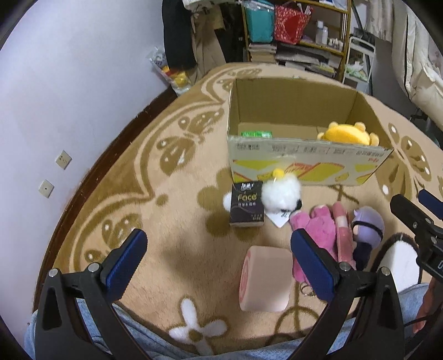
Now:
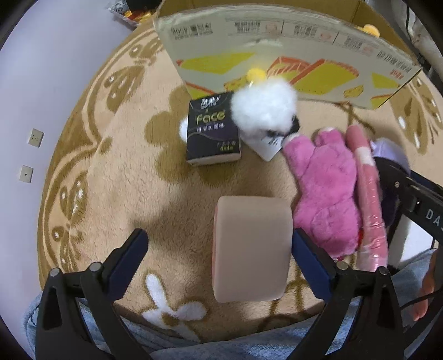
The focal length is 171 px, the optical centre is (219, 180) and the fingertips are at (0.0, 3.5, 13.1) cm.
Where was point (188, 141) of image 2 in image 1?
[231, 211]
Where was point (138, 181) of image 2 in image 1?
[191, 231]
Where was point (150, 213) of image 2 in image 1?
[197, 254]
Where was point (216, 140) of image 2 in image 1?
[250, 212]
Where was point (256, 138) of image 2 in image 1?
[274, 212]
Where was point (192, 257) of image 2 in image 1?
[224, 286]
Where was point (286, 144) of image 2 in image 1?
[292, 217]
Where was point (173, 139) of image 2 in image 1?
[219, 207]
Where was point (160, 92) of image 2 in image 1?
[209, 169]
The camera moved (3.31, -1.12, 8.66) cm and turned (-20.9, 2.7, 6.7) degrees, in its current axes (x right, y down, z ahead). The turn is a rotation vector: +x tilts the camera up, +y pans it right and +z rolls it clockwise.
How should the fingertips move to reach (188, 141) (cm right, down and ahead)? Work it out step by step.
Match in image 1: (231, 211)
Lens distortion: small
Corrected for the turn = (231, 211) rotated by (20.9, -2.7, -6.7) degrees = (223, 147)
Shift in x = 223 - 188 = 35 px
Pixels from centre = 223 - 219 = 4 px
Depth = (focal length · move right - pixels from centre · move ahead) / shift = (171 · 3.31 - 4 · 8.66) / 35 = (566.01 - 34.64) / 35 = 531.37 / 35 = 15.2 cm
Right of the camera = (x - centre x) · depth / focal length = (188 - 219) · 15.2 / 171 = -2.8 cm
Down from the camera = (y - centre y) · depth / focal length = (141 - 180) · 15.2 / 171 = -3.5 cm
Offset = (right, down, depth) - fingertips = (-2.8, -3.5, 15.2) - (0.0, 3.5, 13.1) = (-2.8, -7.0, 2.1) cm
Between the fingers? no
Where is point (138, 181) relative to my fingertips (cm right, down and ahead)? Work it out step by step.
Match in image 1: (191, 231)
Lens distortion: too large to triangulate
Estimated depth ≈ 16.1 cm
Right of the camera ≈ -8.2 cm
Down from the camera ≈ 0.0 cm
Offset = (right, down, depth) - fingertips = (-8.2, 0.0, 16.1) - (0.0, 3.5, 13.1) = (-8.2, -3.5, 3.0) cm
Between the fingers? no
